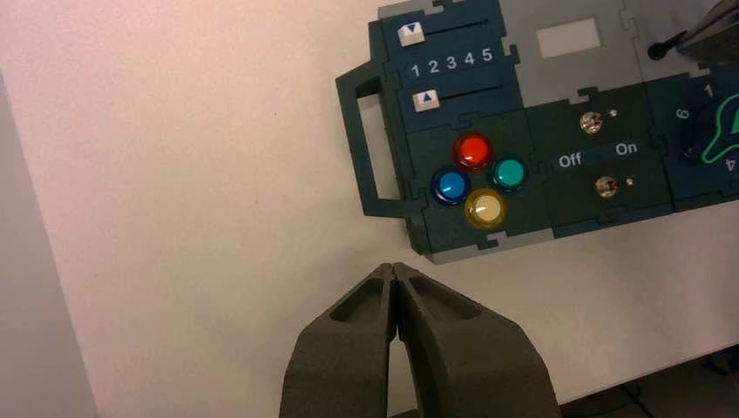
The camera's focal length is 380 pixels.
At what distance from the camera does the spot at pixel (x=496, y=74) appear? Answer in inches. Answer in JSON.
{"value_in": 12.1}

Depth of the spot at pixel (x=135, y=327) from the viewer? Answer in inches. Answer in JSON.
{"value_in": 15.7}

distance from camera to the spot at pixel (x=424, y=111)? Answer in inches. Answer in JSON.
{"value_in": 12.1}

